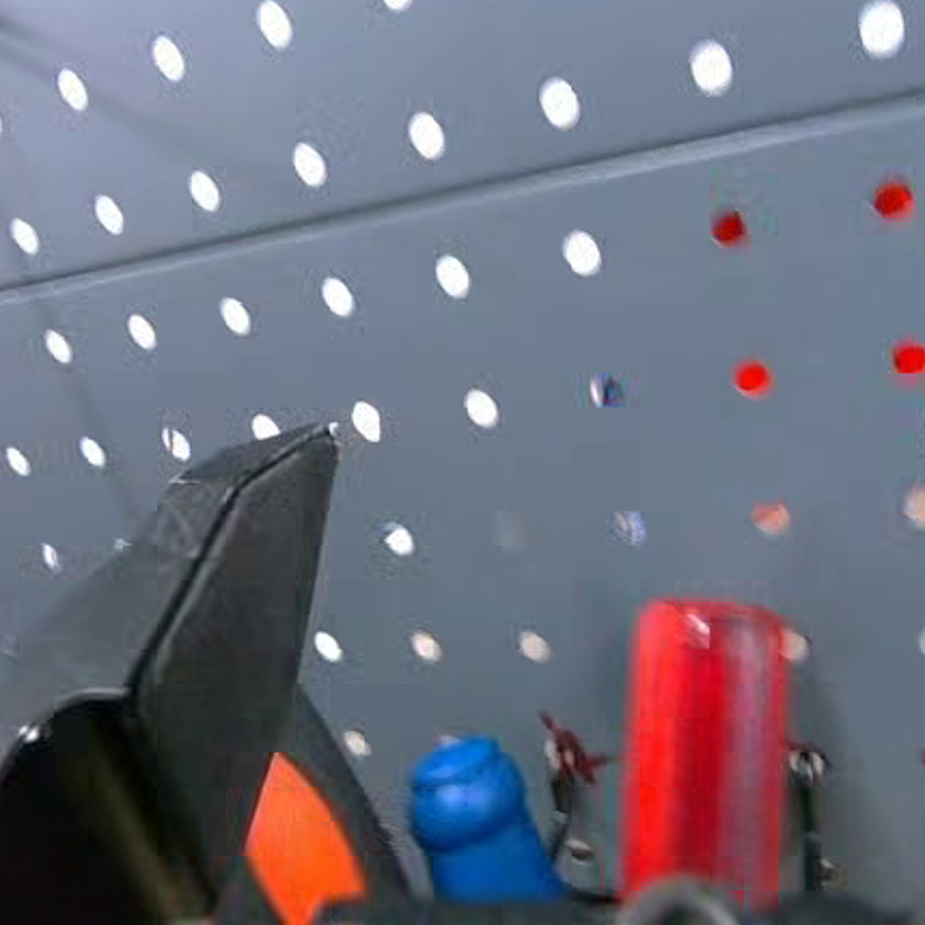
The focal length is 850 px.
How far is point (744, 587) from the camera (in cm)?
16.0
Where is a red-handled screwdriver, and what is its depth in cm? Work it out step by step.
Position in the image: (708, 742)
Endpoints: (625, 745), (784, 754)
Size in the image = sqrt((784 - 625)**2 + (754 - 745)**2) = 159 px
True size ~ 2.8 cm
Depth = focal length * true size / size in the image = 850 * 2.8 / 159 = 15.0 cm
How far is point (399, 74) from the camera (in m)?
0.157
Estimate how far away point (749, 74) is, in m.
0.138
